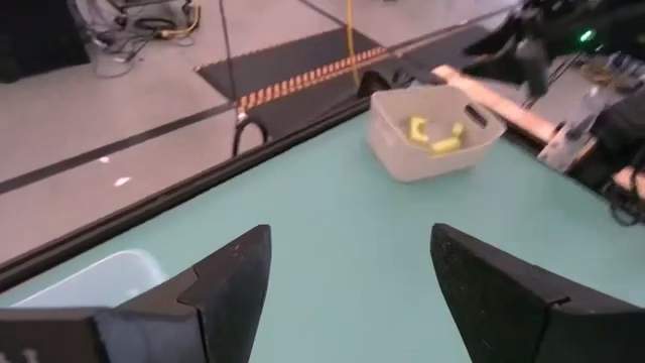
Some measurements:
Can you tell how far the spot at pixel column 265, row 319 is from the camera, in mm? Maybe 339 mm.
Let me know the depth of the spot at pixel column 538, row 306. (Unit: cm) 6.2 cm.
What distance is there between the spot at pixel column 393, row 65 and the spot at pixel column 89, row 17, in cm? About 224.8 cm.
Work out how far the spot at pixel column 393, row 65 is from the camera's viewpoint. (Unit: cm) 251.9 cm from the camera.
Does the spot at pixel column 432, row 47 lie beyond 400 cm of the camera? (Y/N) N.
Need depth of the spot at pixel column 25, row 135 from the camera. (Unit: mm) About 1539 mm from the camera.
